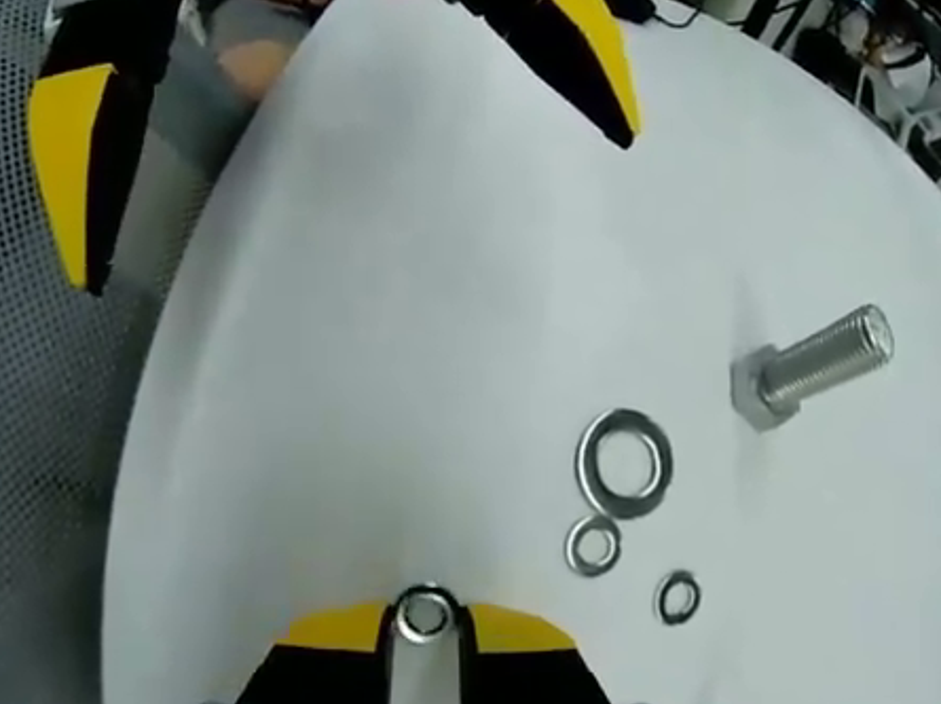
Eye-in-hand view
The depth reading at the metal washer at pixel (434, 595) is 12.3cm.
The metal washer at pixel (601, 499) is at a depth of 12.8cm.
